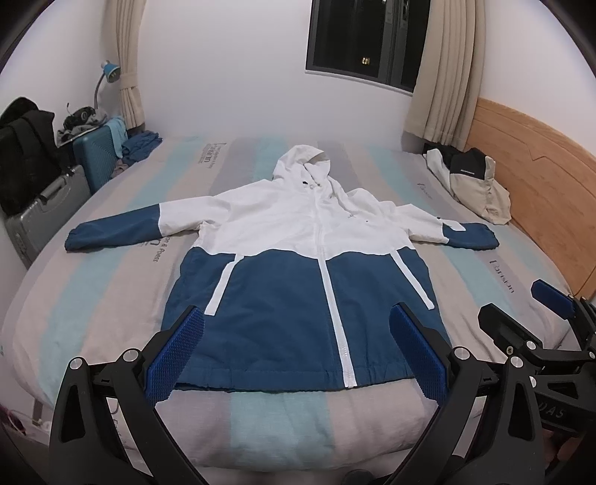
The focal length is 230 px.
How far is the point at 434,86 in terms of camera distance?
900 mm

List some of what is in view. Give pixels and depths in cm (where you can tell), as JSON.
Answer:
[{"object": "hooded jacket", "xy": [298, 269], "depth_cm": 46.1}, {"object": "wooden headboard", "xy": [529, 172]}, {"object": "bed", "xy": [93, 299]}]

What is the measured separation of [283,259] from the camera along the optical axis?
0.47 m

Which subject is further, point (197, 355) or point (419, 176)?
point (419, 176)

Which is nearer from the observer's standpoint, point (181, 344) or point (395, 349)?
point (181, 344)

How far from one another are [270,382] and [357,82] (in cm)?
138.0

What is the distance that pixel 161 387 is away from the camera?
6.2 centimetres

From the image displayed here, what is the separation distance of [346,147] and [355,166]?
0.716ft

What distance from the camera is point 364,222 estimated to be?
0.63 metres

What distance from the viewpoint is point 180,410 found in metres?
0.23

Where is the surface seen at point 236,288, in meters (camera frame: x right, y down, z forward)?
(-0.107, 0.077, 0.405)

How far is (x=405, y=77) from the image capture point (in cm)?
103.9

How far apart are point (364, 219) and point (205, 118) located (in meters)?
1.04

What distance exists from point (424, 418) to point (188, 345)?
369mm

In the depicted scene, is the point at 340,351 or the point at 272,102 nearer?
the point at 340,351

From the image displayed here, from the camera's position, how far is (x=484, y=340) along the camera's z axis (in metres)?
0.34

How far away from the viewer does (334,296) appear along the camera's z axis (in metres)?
0.43

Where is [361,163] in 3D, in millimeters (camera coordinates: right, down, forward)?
(320, -403, 1052)
